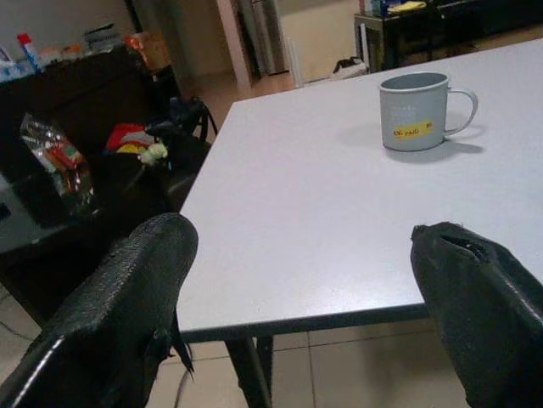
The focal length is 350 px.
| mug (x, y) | (x=416, y=110) |
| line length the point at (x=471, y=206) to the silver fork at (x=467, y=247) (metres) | not in this picture |
